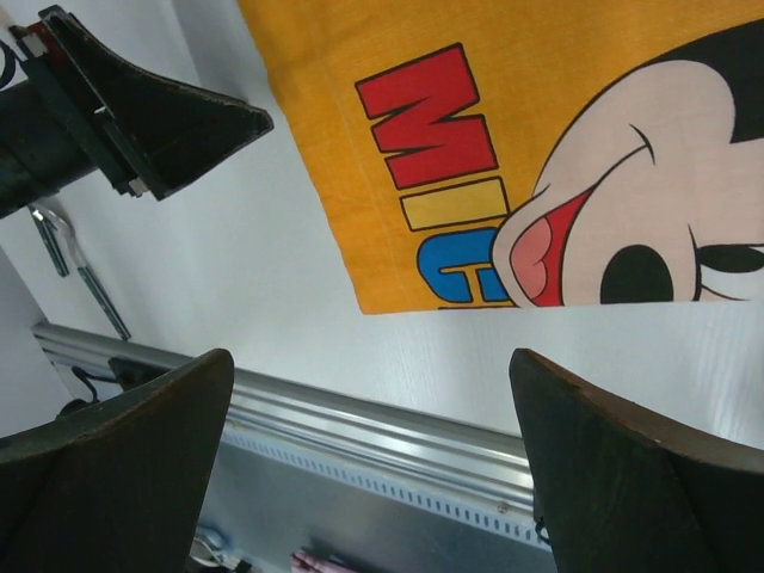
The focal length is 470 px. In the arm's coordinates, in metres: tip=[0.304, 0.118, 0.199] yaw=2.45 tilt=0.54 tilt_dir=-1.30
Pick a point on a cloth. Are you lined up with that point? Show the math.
Cloth: pixel (513, 152)
Spot straight below the gripper: (503, 178)
Error right in the picture ≈ 0.004 m
Error up in the picture ≈ 0.017 m
Picture right, in the arm's axes = (cos(yaw), sin(yaw)) = (cos(2.45), sin(2.45)) = (-0.770, 0.638)
Picture up, in the arm's axes = (-sin(yaw), cos(yaw)) = (-0.638, -0.770)
Move = error right × picture right + error up × picture up = 0.004 × (-0.770, 0.638) + 0.017 × (-0.638, -0.770) = (-0.014, -0.011) m
Target = tip + move = (0.304, 0.118) + (-0.014, -0.011) = (0.290, 0.107) m
Distance to move = √((-0.014)² + (-0.011)²) = 0.018 m
Lined up (within 0.02 m)? 0.018 < 0.02, so yes
